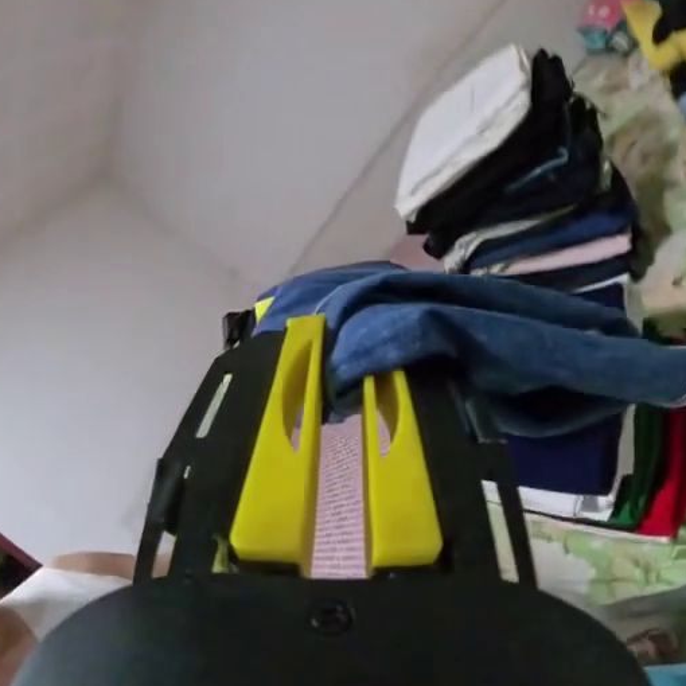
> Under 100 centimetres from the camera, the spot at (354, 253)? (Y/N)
N
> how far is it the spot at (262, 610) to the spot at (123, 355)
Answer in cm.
About 238.1 centimetres apart.
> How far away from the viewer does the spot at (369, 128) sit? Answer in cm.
Depth: 161.4 centimetres.
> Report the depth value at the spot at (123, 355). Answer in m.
Around 2.045 metres.
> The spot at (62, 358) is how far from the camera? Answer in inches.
Looks like 72.5 inches.
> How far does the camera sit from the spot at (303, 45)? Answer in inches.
Maybe 55.1 inches.
